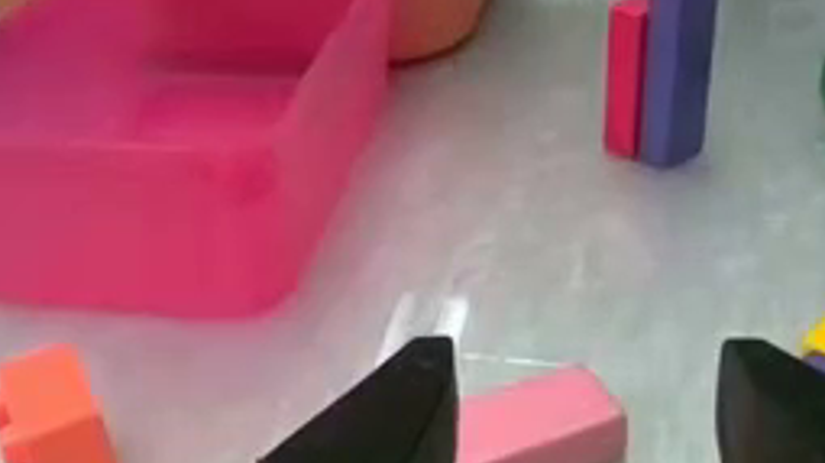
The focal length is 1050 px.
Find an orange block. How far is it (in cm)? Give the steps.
Location: (40, 406)
Opposite edges: (5, 456), (102, 420)
Size in the image = √((102 - 5)² + (456 - 420)²) = 103 px
Real size ≈ 2.3 cm
Distance = focal length · real size / size in the image = 1050 · 2.3 / 103 = 23.4 cm
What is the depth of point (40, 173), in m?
0.30
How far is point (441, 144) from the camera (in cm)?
42.3
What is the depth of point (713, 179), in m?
0.39
